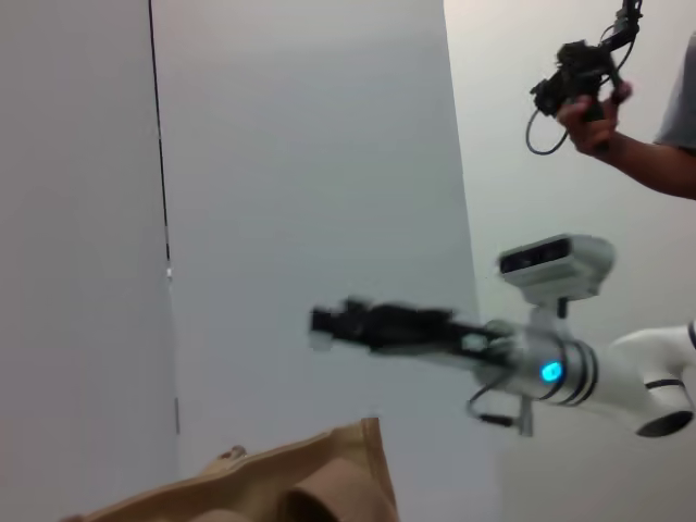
Query: what depth is the spot at pixel (x=520, y=225) at
Result: 246.8 cm
Query: How far is the spot at pixel (x=317, y=245) located from the spot at pixel (x=589, y=464)?
Result: 149.8 cm
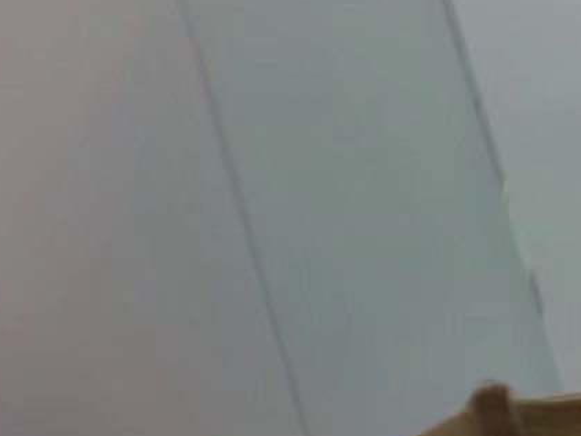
Query: what depth is the spot at pixel (x=302, y=189) at
Result: 69.9 cm
Query: How far is the spot at pixel (x=57, y=363) located from the spot at pixel (x=82, y=333)?
Result: 2.4 cm
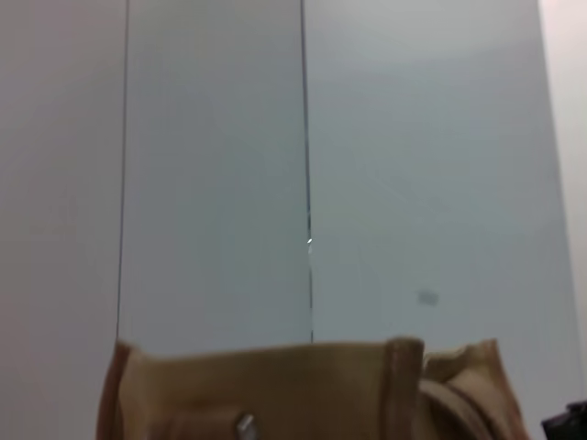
Query: what depth is the spot at pixel (x=453, y=235) at
Result: 88.7 cm
Query: How far is the spot at pixel (x=516, y=373) located from the spot at pixel (x=186, y=97)?
Result: 61.5 cm
